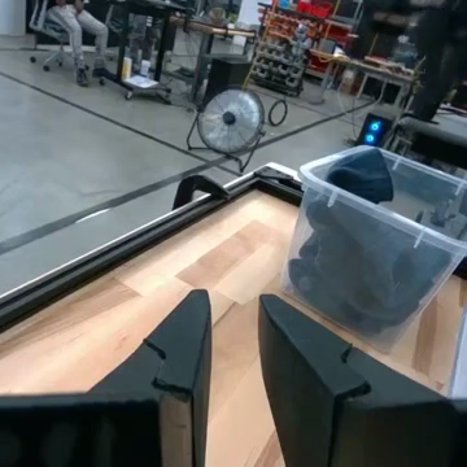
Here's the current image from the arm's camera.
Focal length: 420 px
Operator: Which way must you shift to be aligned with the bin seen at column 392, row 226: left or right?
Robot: right
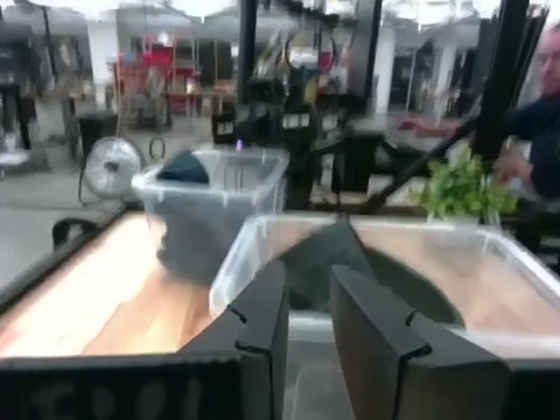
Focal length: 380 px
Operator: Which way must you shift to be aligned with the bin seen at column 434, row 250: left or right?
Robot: right
